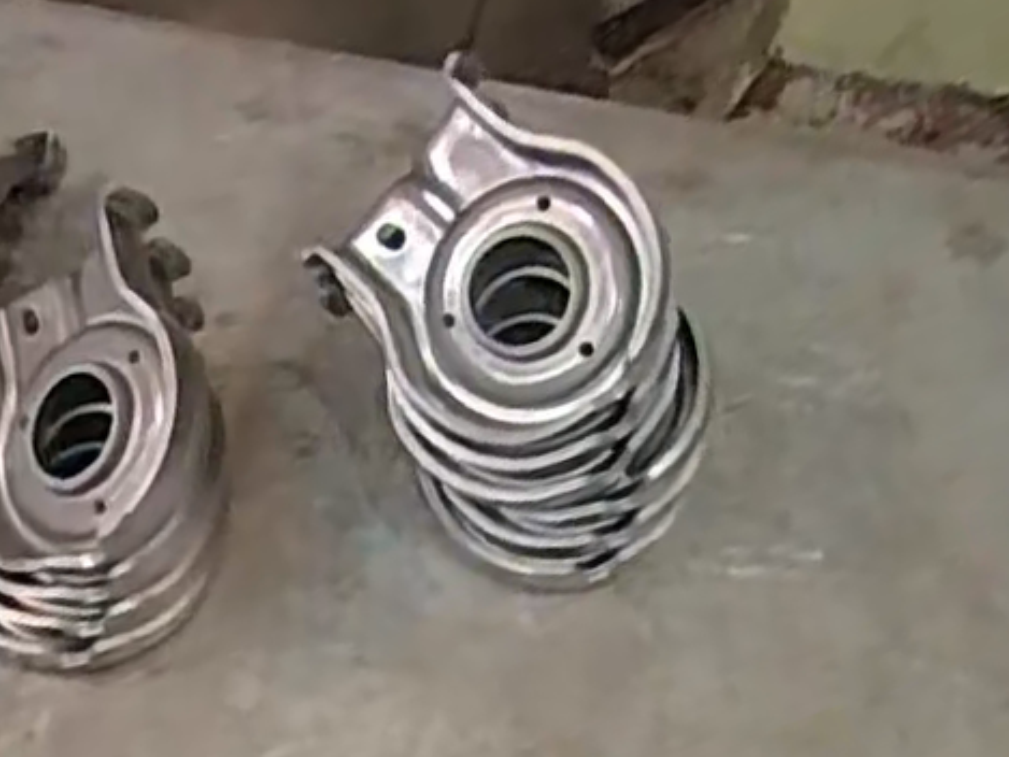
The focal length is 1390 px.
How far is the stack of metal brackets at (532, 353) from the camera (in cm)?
51.3
